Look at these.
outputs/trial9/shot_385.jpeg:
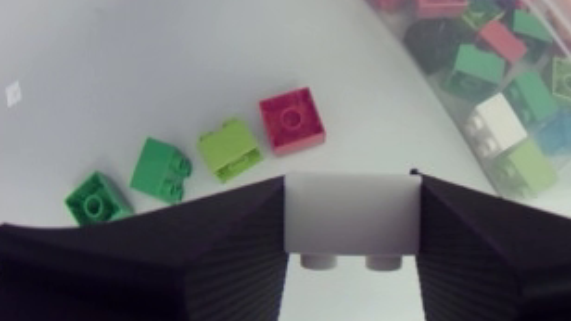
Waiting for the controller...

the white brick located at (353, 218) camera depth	9.6cm
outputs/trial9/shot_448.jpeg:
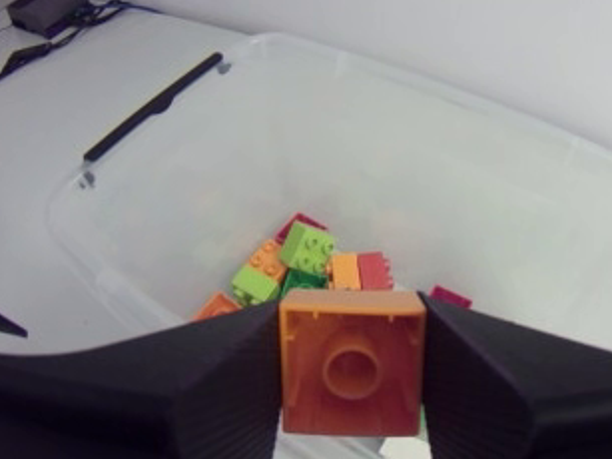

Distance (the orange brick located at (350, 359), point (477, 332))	3.3cm
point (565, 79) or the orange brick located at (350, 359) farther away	point (565, 79)
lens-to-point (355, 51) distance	54.2cm
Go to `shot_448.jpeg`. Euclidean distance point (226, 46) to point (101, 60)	22.0cm
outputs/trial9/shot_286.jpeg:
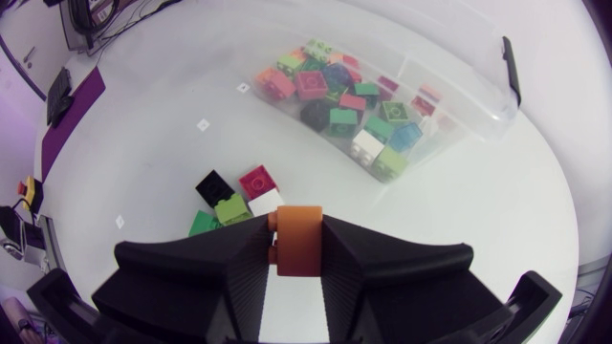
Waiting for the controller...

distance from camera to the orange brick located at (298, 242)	8.5cm
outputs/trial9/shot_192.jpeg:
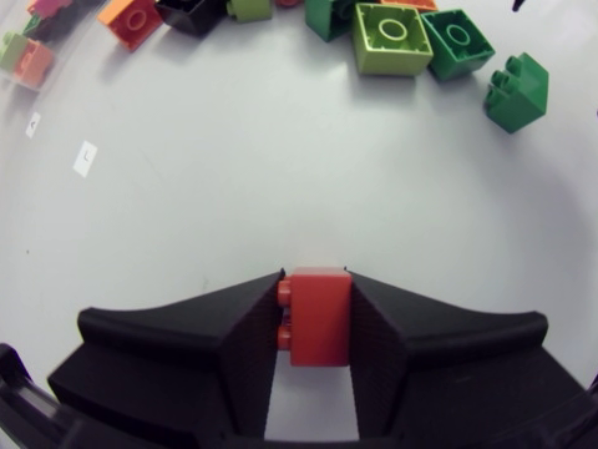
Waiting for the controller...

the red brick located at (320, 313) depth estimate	8.5cm
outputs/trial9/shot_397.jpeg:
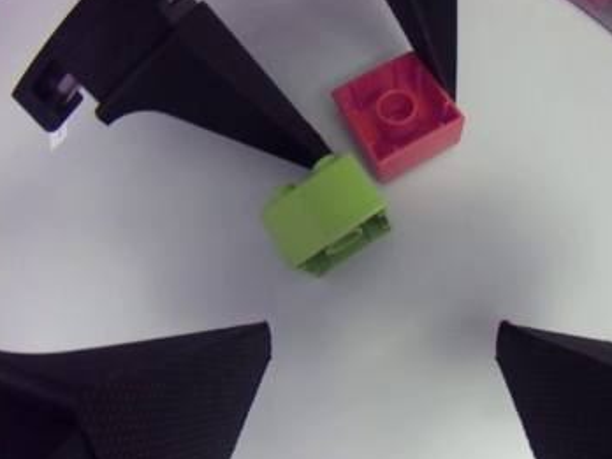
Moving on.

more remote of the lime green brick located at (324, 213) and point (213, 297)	point (213, 297)
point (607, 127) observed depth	11.9cm
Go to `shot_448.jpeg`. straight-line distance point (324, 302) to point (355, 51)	51.1cm
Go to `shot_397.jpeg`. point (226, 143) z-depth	15.9cm
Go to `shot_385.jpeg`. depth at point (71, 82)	28.8cm
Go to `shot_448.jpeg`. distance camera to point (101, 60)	64.0cm
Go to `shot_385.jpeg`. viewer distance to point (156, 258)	4.5cm
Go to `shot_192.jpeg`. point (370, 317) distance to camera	6.5cm
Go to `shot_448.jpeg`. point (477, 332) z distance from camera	6.9cm
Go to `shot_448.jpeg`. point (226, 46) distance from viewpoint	60.6cm
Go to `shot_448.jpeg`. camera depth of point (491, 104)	21.7cm
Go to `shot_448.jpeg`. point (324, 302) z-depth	9.5cm
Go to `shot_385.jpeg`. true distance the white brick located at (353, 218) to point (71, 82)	27.0cm
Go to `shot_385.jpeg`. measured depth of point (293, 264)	24.5cm
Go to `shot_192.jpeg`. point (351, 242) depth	11.8cm
